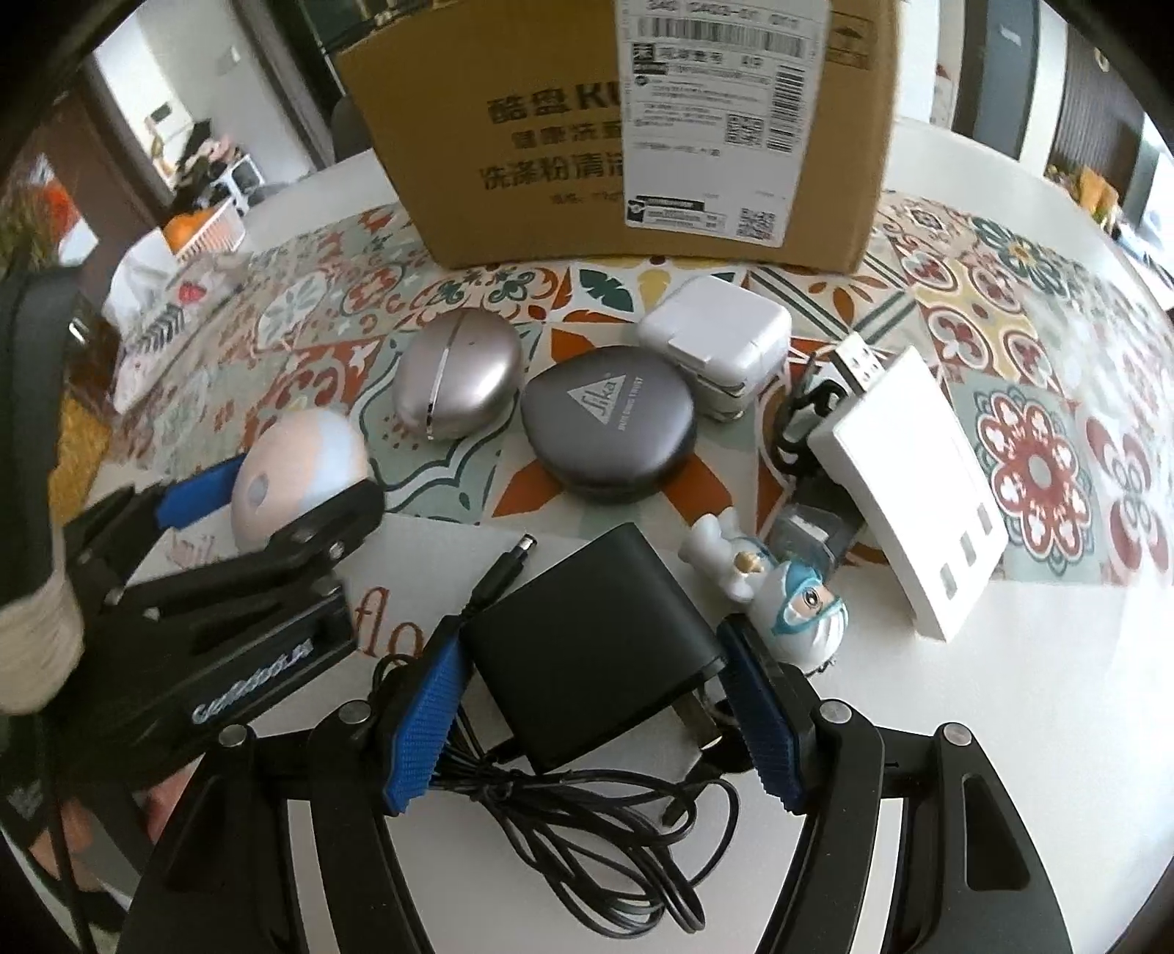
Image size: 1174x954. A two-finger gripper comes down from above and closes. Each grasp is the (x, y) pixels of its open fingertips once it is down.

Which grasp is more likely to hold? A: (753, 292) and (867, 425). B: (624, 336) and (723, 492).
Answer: B

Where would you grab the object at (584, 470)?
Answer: [[607, 338], [751, 488]]

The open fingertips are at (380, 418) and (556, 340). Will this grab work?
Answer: Yes

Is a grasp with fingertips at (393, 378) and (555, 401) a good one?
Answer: No

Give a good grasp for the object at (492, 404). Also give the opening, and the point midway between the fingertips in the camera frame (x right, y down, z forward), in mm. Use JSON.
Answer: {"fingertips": [[387, 443], [547, 338]], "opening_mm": 81, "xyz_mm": [-53, -49, 180]}

